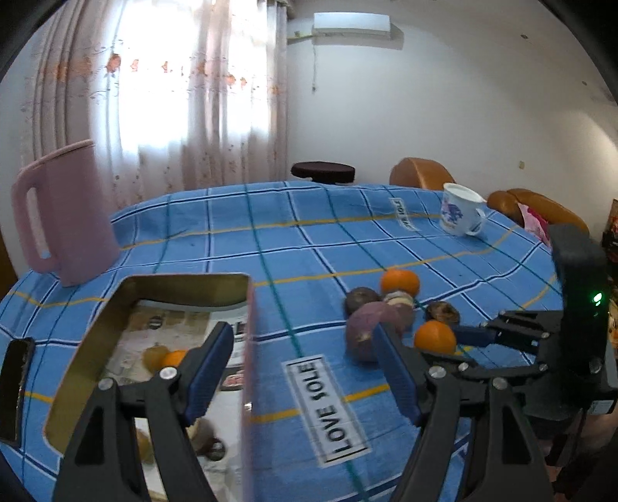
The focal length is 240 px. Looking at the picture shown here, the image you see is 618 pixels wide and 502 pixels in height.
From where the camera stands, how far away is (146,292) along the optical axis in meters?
0.218

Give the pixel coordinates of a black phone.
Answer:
(16, 390)

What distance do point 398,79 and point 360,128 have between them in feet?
2.421

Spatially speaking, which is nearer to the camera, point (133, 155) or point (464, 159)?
point (133, 155)

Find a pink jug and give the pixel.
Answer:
(64, 216)

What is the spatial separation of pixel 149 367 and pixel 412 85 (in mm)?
2808

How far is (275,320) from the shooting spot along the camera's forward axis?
229 millimetres

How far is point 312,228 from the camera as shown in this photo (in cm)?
41.5

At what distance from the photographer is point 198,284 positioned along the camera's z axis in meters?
0.218

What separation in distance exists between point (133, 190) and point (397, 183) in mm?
1827

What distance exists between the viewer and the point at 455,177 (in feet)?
6.892

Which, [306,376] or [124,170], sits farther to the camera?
[124,170]

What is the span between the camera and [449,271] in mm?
309

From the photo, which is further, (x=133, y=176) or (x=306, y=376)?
(x=133, y=176)

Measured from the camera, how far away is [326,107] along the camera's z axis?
2116mm

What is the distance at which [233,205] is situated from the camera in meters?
0.412

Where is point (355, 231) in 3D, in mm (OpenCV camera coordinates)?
(95, -58, 412)

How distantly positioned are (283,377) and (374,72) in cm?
273.2

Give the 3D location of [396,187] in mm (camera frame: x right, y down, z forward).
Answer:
(220, -179, 502)
